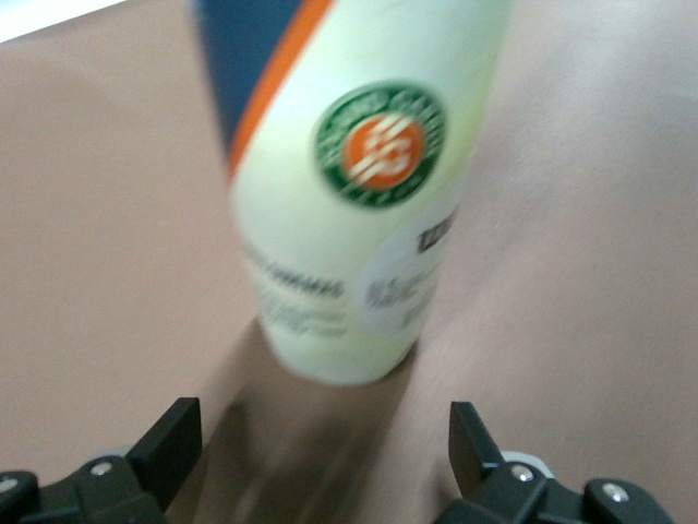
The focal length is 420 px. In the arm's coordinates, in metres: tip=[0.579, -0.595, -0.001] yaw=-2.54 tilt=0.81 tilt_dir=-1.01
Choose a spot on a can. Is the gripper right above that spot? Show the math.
Can: pixel (349, 186)
Spot straight below the gripper: (325, 426)
Offset right in the picture ≈ 0.006 m
Offset up in the picture ≈ 0.014 m
Picture right, in the arm's axes = (cos(yaw), sin(yaw)) = (cos(-2.54), sin(-2.54)) = (-0.824, -0.566)
Picture up, in the arm's axes = (-sin(yaw), cos(yaw)) = (0.566, -0.824)
Move = offset right × picture right + offset up × picture up = 0.006 × (-0.824, -0.566) + 0.014 × (0.566, -0.824) = (0.003, -0.015) m
Goal = tip + move = (0.579, -0.595) + (0.003, -0.015) = (0.582, -0.610) m
Distance to move = √(0.003² + (-0.015)²) = 0.015 m
Lined up (within 0.02 m)? 0.015 < 0.02, so yes
